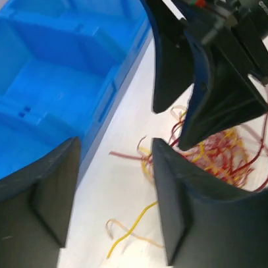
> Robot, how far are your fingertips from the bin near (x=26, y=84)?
~41.0 cm
